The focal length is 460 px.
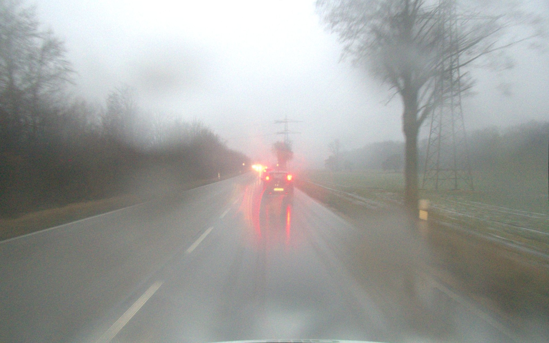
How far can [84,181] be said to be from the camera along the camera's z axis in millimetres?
26037

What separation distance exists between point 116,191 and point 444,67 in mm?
22015

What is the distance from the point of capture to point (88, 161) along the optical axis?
2612 cm

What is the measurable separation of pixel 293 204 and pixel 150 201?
7.10m

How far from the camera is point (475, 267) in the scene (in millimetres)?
7359

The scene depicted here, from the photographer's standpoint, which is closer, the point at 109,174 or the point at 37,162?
the point at 37,162

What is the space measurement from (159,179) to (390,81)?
2521cm

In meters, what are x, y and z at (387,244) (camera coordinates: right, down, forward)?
(2.30, 1.53, 9.78)

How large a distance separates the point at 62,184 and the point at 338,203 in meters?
14.2

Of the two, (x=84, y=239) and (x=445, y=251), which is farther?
(x=84, y=239)

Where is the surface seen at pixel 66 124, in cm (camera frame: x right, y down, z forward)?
(-1110, -218, 2408)

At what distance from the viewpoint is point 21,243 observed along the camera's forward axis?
31.7ft

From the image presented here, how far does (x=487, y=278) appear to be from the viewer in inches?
263

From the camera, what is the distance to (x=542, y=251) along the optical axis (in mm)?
14138

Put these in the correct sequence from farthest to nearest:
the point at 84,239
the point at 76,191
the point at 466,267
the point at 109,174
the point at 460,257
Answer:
1. the point at 109,174
2. the point at 76,191
3. the point at 84,239
4. the point at 460,257
5. the point at 466,267

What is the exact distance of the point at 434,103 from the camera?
16.7m

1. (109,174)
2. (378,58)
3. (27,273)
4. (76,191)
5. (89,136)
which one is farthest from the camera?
(89,136)

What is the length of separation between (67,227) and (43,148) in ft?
43.7

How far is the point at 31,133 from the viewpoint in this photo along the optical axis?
910 inches

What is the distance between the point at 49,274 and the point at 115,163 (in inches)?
1038

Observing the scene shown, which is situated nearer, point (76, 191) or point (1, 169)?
point (1, 169)

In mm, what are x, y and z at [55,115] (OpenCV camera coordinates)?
(-11394, -2600, 23550)

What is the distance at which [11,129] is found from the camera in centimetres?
1967
